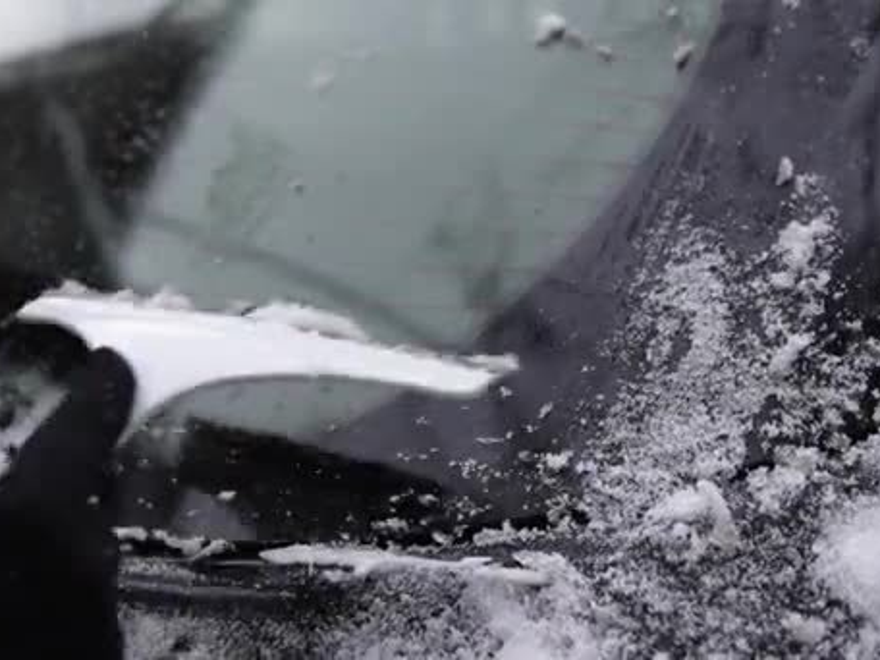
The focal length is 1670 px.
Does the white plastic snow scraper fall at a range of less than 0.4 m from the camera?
No.
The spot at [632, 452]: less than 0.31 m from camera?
No.
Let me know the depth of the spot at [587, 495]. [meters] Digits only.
0.775
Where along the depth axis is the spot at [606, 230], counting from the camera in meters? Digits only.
0.765
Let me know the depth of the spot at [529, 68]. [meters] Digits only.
0.763
